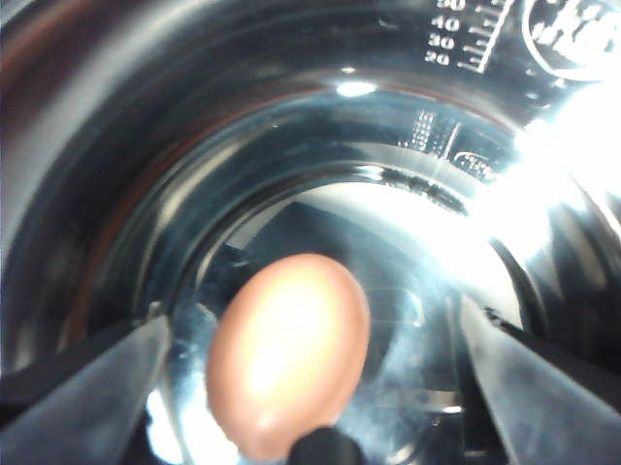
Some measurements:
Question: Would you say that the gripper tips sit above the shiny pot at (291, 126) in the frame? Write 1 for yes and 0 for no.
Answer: 0

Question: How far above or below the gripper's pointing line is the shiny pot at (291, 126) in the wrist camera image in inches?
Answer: 2.1 up

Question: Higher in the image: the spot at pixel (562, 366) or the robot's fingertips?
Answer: the robot's fingertips

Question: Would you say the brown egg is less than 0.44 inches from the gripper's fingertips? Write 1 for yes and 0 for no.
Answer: 0

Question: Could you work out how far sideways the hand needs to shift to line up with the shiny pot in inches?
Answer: 0.3 left

